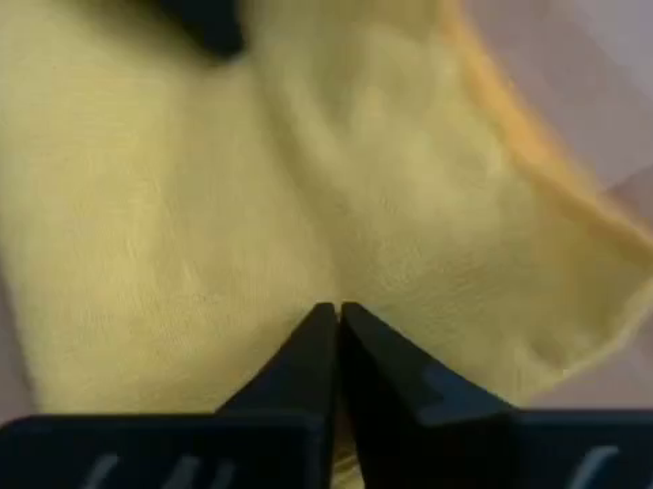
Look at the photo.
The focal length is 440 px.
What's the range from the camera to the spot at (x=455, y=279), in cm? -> about 11.5 centimeters
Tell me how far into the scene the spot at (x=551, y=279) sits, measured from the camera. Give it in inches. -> about 4.5 inches
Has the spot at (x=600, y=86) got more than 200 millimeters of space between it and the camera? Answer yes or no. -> no
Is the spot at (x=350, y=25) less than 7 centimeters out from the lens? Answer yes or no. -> no
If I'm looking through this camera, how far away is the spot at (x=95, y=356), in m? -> about 0.111 meters
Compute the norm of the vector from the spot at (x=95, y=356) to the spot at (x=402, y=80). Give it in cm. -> about 11.2 centimeters
